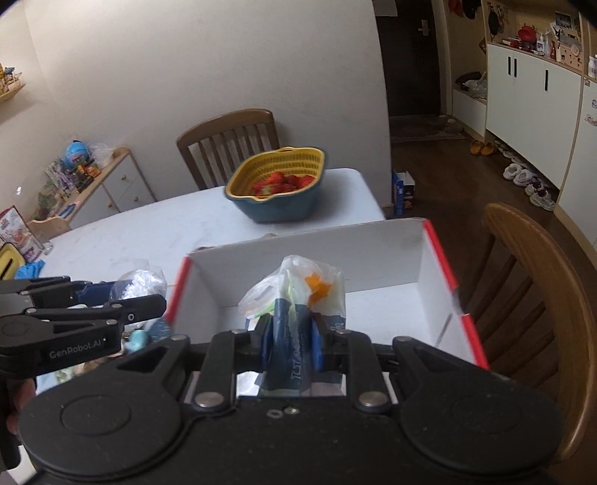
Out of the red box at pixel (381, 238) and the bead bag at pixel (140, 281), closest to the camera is the bead bag.
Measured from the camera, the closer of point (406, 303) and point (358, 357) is point (358, 357).
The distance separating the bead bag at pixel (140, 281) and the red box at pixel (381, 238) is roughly 24.6 cm.
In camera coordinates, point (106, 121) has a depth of 106.2 cm.
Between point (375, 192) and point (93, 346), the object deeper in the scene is point (375, 192).
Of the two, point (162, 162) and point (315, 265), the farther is point (162, 162).
